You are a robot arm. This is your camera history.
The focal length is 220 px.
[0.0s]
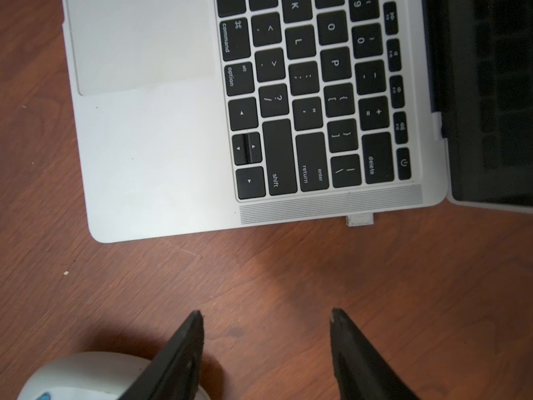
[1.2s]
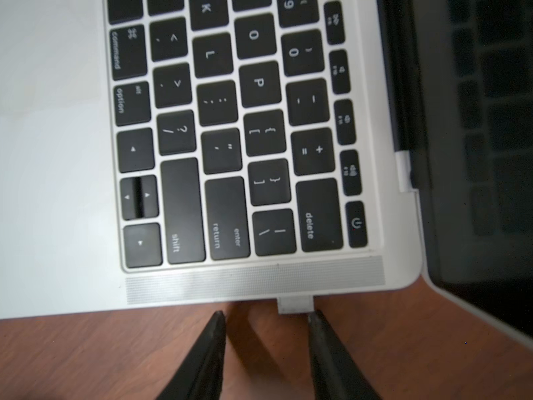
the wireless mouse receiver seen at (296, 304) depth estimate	0.095 m
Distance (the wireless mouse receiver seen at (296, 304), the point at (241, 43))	0.104 m
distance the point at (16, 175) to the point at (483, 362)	0.217 m
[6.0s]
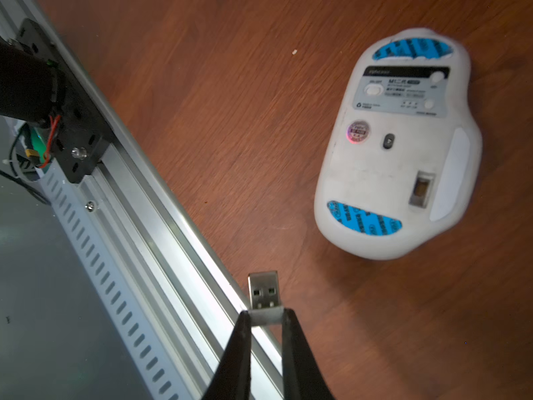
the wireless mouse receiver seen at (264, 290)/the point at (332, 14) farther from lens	the point at (332, 14)
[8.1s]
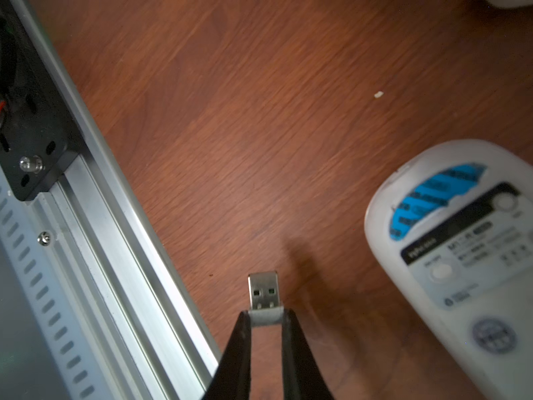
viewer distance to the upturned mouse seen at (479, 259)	0.072 m
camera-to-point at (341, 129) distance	0.108 m
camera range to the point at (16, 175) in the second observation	0.104 m
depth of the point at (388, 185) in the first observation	0.132 m
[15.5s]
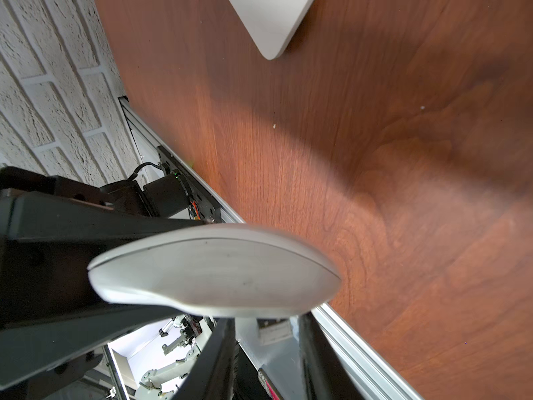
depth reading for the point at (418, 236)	0.123 m
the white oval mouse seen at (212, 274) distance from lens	0.082 m
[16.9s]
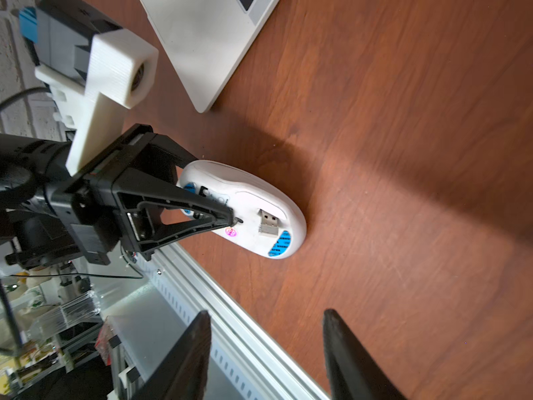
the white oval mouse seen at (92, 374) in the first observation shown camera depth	0.127 m
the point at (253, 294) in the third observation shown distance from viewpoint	0.095 m
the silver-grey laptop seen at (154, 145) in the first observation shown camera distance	0.141 m
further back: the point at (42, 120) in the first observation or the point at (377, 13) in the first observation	the point at (42, 120) in the first observation
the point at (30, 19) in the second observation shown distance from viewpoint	0.104 m
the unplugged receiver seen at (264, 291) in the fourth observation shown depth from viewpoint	0.096 m
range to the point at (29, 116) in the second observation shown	0.104 m
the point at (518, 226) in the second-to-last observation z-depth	0.090 m
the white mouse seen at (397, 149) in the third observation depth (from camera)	0.109 m
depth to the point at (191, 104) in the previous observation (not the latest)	0.264 m
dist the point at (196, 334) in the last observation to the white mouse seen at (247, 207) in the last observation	0.095 m
